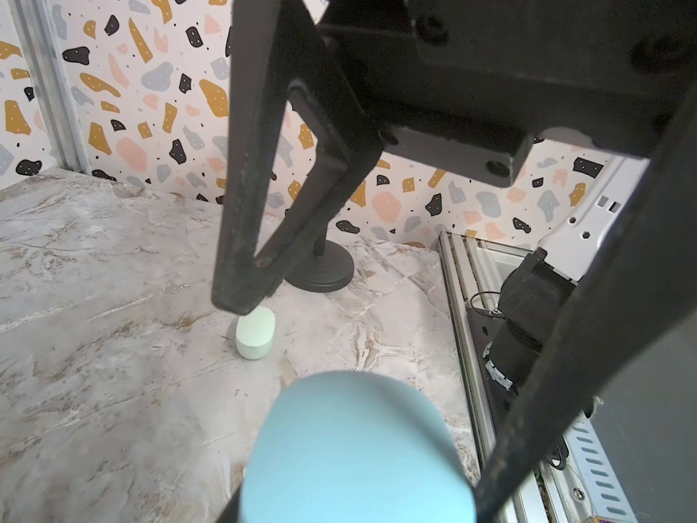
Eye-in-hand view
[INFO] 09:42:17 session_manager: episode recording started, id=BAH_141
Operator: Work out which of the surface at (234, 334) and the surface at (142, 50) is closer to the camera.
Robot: the surface at (234, 334)
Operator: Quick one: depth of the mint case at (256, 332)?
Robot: 37.5 centimeters
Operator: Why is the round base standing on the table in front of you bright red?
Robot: It isn't red; the round base is black.
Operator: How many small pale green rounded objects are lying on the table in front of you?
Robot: There is one.
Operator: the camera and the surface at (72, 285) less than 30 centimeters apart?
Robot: no
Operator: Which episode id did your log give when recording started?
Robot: BAH_141
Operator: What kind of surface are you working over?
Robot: It's a pale marble-patterned surface with grey and brownish veining.
